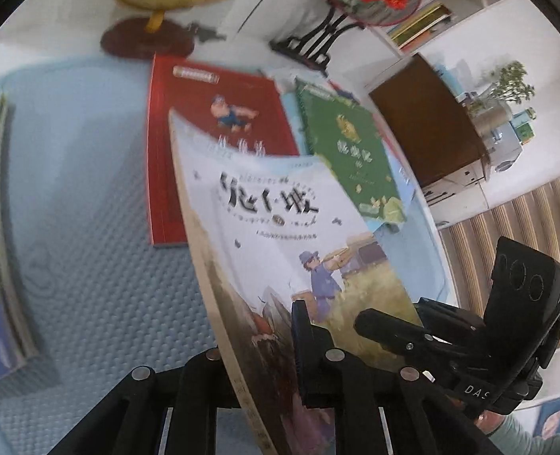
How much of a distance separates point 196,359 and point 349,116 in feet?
1.285

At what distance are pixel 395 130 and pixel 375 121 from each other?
0.715 ft

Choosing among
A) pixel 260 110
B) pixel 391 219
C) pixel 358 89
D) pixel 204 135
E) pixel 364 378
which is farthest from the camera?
pixel 358 89

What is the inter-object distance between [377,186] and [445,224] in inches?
70.68

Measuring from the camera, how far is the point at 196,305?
15.1 centimetres

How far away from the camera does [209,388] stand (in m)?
0.060

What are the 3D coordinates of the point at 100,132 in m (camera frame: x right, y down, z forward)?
(-0.138, -0.078, 0.142)

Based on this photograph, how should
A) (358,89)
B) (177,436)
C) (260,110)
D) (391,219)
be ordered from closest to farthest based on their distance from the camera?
1. (177,436)
2. (260,110)
3. (391,219)
4. (358,89)

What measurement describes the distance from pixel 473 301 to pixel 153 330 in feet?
7.420

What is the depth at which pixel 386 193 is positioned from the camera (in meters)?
0.337

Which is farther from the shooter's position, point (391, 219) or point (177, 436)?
point (391, 219)

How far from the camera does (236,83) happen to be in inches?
10.15

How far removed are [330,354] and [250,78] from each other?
0.317m

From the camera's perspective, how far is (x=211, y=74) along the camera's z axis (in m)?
0.241

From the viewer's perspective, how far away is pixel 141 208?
0.148 metres

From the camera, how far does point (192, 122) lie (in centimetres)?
20.1

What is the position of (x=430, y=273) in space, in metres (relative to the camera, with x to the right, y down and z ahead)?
(0.306, 0.087, 0.423)

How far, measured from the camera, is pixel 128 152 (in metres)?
0.152

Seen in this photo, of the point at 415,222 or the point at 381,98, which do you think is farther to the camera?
the point at 381,98

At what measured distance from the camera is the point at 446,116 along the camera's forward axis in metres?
0.540

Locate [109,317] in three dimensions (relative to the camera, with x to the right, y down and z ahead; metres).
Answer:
(-0.103, 0.053, 0.114)

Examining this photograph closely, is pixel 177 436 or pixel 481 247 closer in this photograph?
pixel 177 436

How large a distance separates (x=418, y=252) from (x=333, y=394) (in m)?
0.428
